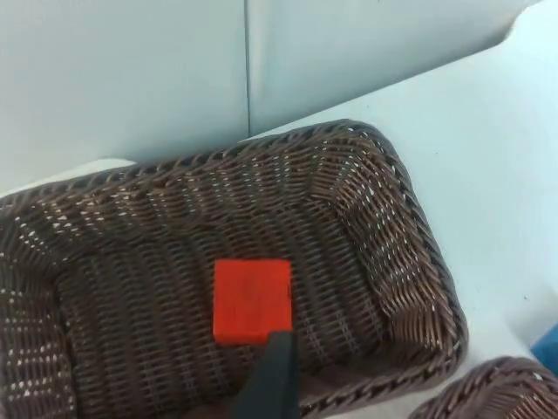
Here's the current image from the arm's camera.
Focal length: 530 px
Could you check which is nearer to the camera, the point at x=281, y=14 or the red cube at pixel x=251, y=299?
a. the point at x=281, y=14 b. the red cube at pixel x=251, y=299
b
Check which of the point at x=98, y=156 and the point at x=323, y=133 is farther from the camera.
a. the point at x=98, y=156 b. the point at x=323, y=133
a
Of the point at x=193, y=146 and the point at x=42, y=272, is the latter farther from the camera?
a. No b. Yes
a
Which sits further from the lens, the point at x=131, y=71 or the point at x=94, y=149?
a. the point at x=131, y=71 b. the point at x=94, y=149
b
